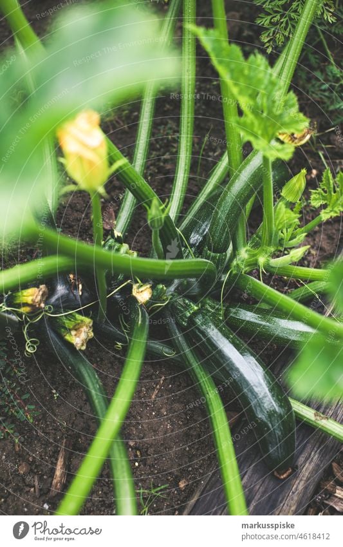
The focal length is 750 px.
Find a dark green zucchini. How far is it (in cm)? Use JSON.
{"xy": [244, 382], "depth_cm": 76.0}
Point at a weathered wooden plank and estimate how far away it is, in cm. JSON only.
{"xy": [266, 482], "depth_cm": 77.4}
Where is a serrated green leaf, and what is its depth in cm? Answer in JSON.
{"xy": [255, 95], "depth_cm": 61.4}
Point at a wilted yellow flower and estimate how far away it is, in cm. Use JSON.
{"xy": [85, 151], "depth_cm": 59.3}
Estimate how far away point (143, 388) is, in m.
0.828
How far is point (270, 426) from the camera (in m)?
0.749
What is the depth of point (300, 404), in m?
0.794
